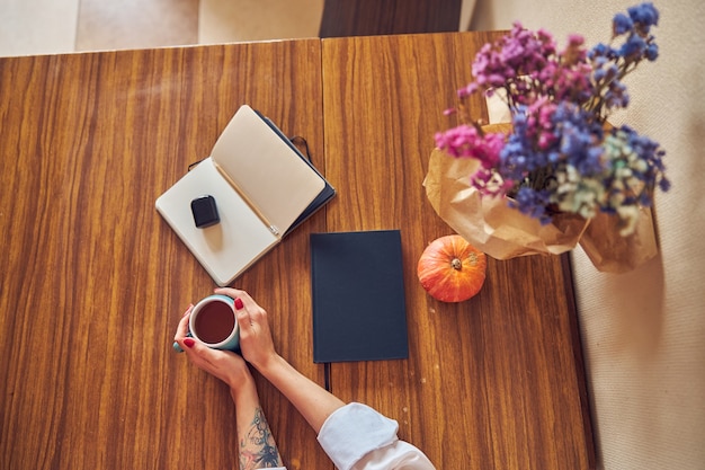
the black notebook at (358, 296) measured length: 0.205 meters
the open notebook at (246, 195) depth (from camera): 1.147 meters
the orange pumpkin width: 0.103 meters
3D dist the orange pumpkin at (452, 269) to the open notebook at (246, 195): 0.359 meters
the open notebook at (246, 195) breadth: 0.239 meters
